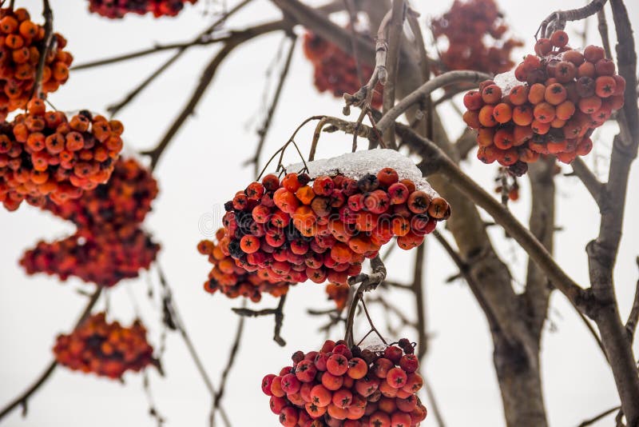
How long do you think the hanging berry bunch at x=325, y=224 is? (in centimeters) Answer in JSON.
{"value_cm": 10}
